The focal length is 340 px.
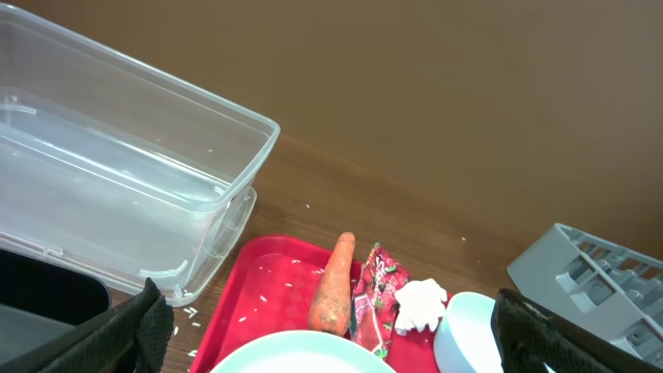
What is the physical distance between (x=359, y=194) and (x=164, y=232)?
0.299m

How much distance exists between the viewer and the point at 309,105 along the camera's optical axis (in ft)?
1.910

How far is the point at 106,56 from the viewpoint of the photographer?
0.339m

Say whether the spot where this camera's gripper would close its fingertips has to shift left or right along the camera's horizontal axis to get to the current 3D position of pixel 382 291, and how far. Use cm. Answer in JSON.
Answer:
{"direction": "right", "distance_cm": 5.0}

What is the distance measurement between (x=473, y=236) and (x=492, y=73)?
0.274 m

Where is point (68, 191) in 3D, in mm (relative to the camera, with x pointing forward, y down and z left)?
(304, 4, 241)

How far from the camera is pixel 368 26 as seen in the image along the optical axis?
0.518 m

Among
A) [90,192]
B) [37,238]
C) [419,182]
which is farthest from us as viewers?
[419,182]

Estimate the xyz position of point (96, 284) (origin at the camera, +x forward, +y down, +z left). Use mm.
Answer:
(208, 61, 148)

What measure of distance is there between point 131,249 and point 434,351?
0.931 feet

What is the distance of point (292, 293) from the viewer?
310 mm

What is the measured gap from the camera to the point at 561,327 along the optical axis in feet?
0.227

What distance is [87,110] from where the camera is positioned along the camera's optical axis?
38.3 centimetres

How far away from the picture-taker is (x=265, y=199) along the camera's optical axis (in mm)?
418

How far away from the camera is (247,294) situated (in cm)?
28.9

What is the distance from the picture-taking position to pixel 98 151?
363 millimetres

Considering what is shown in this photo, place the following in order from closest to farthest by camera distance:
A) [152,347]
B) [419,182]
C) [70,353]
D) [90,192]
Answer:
[70,353] < [152,347] < [90,192] < [419,182]

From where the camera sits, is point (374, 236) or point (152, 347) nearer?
point (152, 347)

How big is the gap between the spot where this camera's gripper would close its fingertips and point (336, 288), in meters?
0.207

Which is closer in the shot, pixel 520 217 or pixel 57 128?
pixel 57 128

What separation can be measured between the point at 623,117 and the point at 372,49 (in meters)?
0.461

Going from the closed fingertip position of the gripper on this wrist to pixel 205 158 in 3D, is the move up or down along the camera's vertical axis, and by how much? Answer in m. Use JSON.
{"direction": "up", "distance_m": 0.068}

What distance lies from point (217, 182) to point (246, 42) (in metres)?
0.261

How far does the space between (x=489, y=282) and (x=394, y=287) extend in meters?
0.207

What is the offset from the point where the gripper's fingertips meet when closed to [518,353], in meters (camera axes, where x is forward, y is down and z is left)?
(-0.013, 0.008, -0.047)

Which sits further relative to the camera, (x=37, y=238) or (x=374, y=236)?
(x=374, y=236)

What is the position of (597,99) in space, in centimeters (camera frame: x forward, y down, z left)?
(57.0, -15.0, -45.3)
